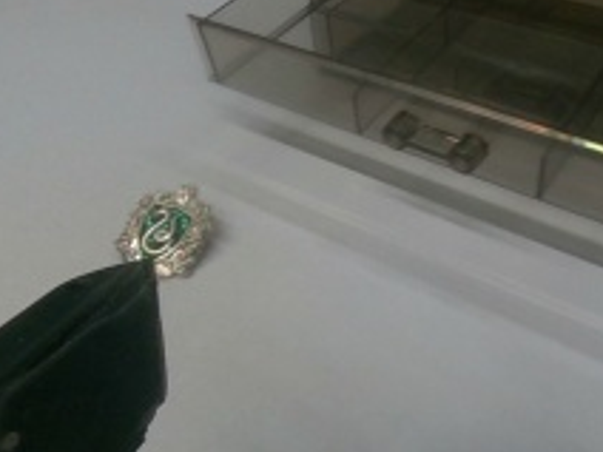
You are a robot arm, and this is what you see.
Of the spot at pixel (163,15) and the brooch @ (166,231), the one farther from the camera is the spot at pixel (163,15).
The spot at pixel (317,257) is at a depth of 234 mm.
Straight-line distance, the spot at pixel (58,390) to the spot at pixel (519,442): 141 mm.
The range from the camera to the spot at pixel (519,442) is 168 mm.
The spot at pixel (354,305) and the brooch @ (166,231) sit about 77 mm from each other.
